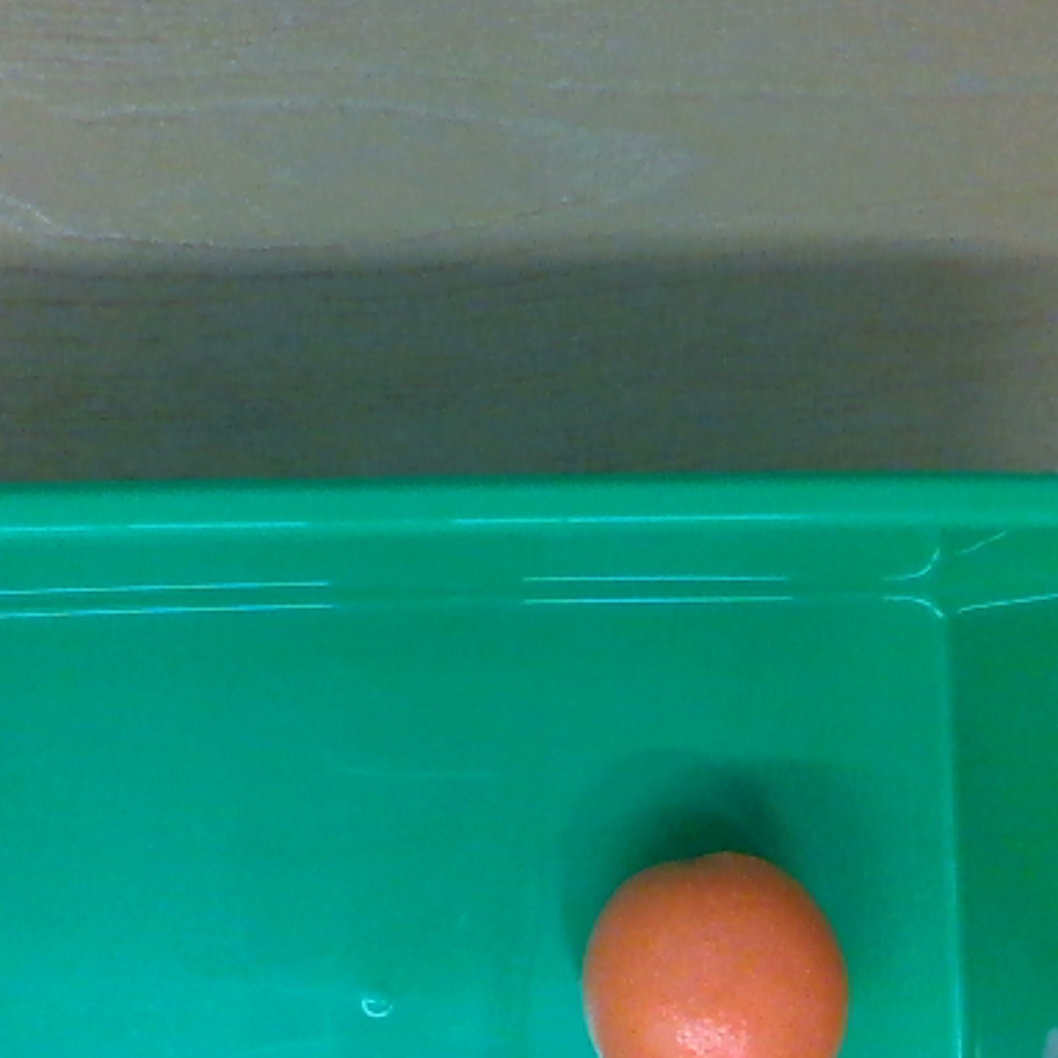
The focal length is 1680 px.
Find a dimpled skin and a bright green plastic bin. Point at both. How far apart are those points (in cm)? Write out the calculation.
Dimpled skin: pixel (716, 976), depth ≈ 43.7 cm
Bright green plastic bin: pixel (440, 520), depth ≈ 37.3 cm
Gap in the image plane ≈ 13.8 cm
Depth gap = 43.7 − 37.3 = 6.4 cm
Distance = √(gap in the image plane² + depth gap²) = √(13.8² + 6.4²) = 15.2 cm
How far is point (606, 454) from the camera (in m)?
0.508
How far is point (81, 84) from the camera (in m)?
0.504
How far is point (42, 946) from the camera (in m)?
0.490
